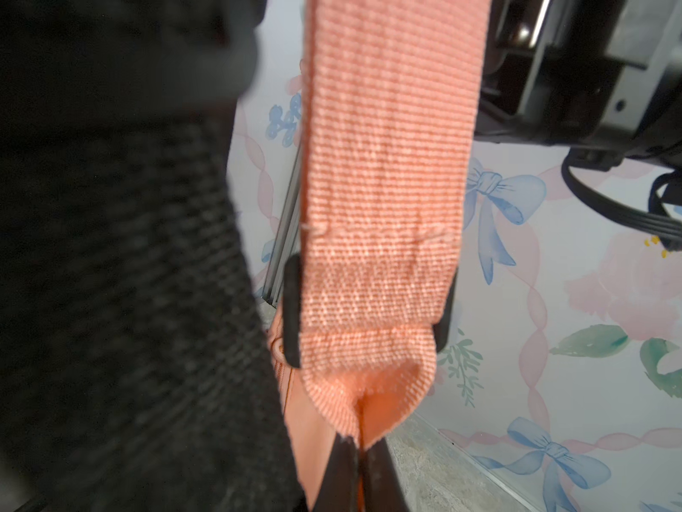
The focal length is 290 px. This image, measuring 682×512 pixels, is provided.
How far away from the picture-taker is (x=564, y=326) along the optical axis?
0.39 m

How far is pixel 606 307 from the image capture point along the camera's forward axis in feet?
1.17

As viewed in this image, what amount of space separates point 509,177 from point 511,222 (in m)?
0.06

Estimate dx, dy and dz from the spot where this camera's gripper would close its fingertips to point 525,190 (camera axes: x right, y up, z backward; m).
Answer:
(0.246, 0.136, -0.282)

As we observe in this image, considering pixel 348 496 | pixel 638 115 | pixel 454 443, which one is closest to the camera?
pixel 348 496

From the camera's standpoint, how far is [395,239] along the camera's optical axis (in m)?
0.06

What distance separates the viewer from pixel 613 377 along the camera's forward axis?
0.37m

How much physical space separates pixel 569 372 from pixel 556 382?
0.081 feet

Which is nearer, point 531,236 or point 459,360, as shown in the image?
point 531,236

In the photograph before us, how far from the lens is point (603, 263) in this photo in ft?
1.14

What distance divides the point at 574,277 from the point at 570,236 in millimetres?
54

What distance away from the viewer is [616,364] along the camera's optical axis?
36.5 centimetres

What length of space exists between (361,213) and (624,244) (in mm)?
443

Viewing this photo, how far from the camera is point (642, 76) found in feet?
0.27

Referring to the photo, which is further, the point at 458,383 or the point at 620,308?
the point at 458,383

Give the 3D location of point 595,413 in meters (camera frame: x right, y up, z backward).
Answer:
(0.376, -0.218, -0.393)

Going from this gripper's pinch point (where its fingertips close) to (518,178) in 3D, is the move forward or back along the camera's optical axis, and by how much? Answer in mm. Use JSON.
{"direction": "forward", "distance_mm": 282}

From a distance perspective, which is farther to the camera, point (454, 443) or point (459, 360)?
point (454, 443)

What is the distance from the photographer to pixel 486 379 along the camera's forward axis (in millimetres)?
466

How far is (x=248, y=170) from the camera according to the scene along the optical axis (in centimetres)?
44.0

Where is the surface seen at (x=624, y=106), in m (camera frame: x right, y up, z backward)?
(0.091, 0.045, -0.086)

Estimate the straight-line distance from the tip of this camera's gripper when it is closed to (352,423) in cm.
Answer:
2.0

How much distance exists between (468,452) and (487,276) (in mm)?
332

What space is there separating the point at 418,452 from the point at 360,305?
19.00 inches

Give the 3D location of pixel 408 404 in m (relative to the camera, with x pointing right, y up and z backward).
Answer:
(0.018, -0.036, -0.073)

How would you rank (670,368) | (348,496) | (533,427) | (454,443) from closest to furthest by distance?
(348,496) → (670,368) → (533,427) → (454,443)

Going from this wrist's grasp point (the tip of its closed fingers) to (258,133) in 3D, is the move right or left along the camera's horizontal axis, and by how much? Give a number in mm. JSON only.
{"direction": "left", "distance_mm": 123}
